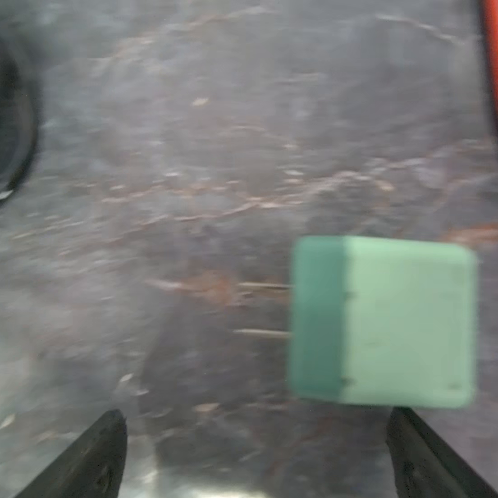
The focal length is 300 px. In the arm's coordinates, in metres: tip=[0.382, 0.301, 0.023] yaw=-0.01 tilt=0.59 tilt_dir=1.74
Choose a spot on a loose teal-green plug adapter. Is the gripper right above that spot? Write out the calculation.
Loose teal-green plug adapter: pixel (382, 323)
Going straight down, the gripper lands at: (258, 422)
Offset right in the picture ≈ 0.037 m
Offset up in the picture ≈ 0.033 m
Picture right, in the arm's axes = (cos(yaw), sin(yaw)) = (cos(-0.01), sin(-0.01)) = (1.000, -0.010)
Picture up, in the arm's axes = (-sin(yaw), cos(yaw)) = (0.010, 1.000)
Move = offset right × picture right + offset up × picture up = 0.037 × (1.000, -0.010) + 0.033 × (0.010, 1.000) = (0.037, 0.033) m
New position = tip + move = (0.382, 0.301) + (0.037, 0.033) = (0.419, 0.334) m
Length of the move = √(0.037² + 0.033²) = 0.050 m
Lined up (within 0.02 m)? 0.050 ≥ 0.02, so no
